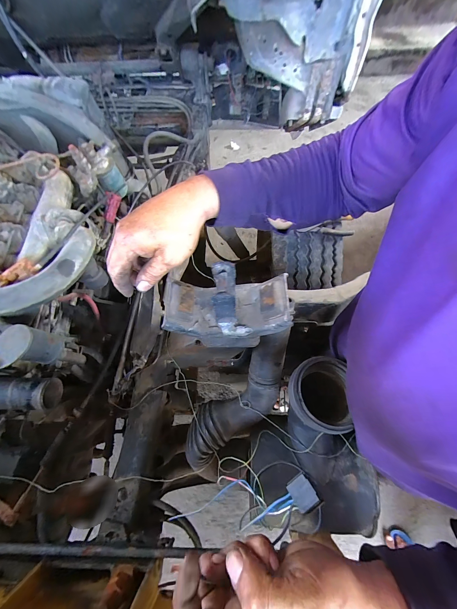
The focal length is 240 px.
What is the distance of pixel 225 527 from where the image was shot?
3.337ft

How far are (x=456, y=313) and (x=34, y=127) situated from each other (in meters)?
0.975

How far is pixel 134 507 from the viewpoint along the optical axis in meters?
0.547

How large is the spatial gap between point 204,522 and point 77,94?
5.049 feet

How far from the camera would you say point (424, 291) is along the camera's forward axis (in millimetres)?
222

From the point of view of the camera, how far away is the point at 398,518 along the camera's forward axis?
97.7 cm

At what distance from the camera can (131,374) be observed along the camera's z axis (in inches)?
23.79

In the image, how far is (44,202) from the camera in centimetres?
53.4

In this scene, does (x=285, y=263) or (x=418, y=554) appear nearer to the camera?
(x=418, y=554)

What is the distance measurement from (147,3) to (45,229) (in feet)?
2.170

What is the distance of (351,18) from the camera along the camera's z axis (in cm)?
68.9

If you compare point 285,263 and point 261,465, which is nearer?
point 261,465

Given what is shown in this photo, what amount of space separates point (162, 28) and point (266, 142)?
114.2 centimetres

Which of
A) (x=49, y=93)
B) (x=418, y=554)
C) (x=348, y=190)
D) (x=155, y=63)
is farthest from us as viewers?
(x=155, y=63)

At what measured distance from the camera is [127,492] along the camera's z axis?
0.544 metres

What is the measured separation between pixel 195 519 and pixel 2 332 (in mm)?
1083

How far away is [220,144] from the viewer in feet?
5.496

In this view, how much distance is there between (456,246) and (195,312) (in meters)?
0.359

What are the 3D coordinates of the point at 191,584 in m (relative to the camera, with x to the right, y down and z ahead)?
(-0.028, 0.212, 0.184)

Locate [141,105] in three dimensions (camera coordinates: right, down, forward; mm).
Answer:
(-367, -838, 1025)

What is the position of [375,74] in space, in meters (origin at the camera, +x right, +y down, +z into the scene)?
(1.091, -1.718, 1.814)

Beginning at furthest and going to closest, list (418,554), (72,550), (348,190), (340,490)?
(340,490) → (72,550) → (348,190) → (418,554)
